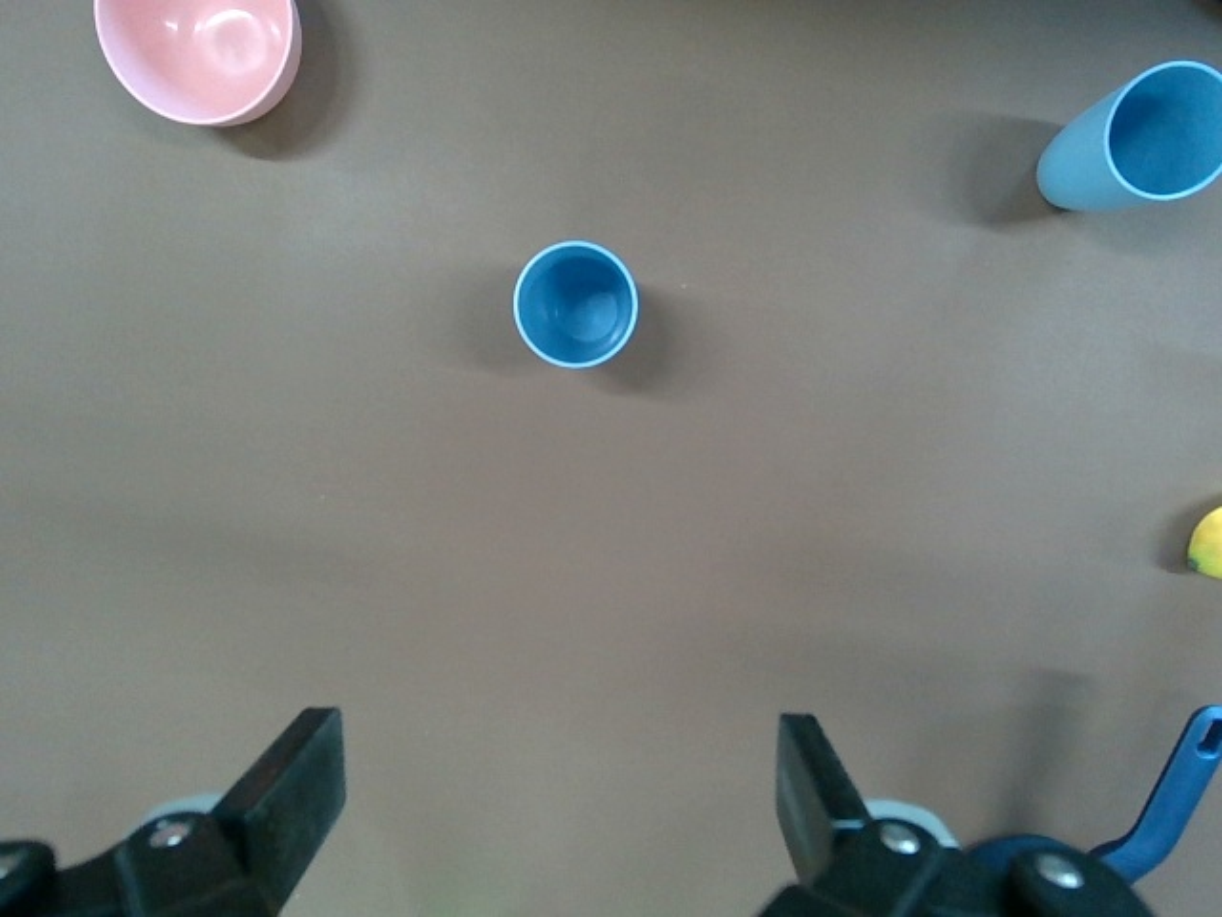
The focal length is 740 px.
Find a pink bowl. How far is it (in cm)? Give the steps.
Location: (201, 62)
Edges: (107, 63), (298, 63)
Span in the image = 298 − 107 = 191 px
Physical span ≈ 12.7 cm
Depth = focal length × physical span ÷ span in the image = 740 × 12.7 ÷ 191 = 49.2 cm
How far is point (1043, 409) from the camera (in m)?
0.571
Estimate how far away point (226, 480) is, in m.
0.606
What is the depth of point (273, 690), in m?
0.637
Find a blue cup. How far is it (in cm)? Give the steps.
Location: (1142, 144)
Edges: (1129, 83), (1129, 207)
Span in the image = 207 − 83 = 124 px
Physical span ≈ 8.0 cm
Depth = focal length × physical span ÷ span in the image = 740 × 8.0 ÷ 124 = 47.7 cm
